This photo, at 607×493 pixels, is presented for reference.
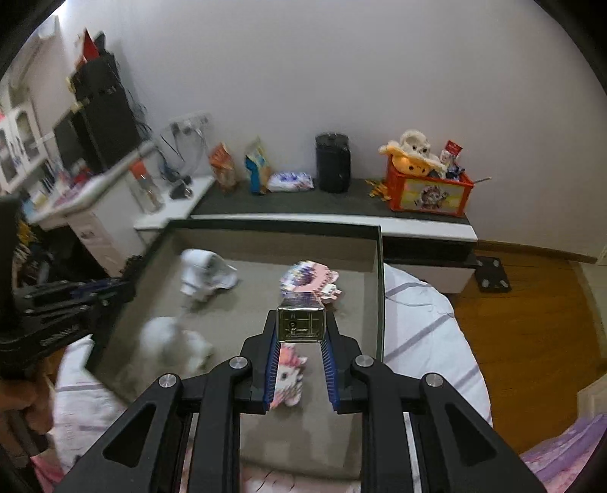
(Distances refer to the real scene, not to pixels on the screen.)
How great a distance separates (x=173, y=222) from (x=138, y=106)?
110.6cm

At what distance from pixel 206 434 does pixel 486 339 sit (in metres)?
1.216

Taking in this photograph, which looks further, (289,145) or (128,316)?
(289,145)

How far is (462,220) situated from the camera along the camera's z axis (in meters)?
0.759

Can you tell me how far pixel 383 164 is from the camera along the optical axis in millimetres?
930

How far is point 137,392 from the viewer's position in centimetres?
18.0

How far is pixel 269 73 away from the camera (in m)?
0.700

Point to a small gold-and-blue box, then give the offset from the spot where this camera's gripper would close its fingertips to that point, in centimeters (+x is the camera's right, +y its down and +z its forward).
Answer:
(302,328), offset (0.0, -0.6, -2.9)

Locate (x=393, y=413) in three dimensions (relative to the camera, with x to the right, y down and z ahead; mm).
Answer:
(26, 43, 51)

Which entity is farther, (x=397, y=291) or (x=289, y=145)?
(x=289, y=145)

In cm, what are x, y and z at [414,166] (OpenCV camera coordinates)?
(38.2, -31.1, 66.5)

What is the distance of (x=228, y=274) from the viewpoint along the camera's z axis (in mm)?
264

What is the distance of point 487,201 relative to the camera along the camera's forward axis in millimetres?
916

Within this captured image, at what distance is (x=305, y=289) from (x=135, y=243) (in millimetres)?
1057

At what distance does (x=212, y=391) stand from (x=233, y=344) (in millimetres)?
171

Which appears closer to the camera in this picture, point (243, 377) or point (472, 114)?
point (243, 377)

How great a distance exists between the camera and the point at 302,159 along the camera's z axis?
0.977 m

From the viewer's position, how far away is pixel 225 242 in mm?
292
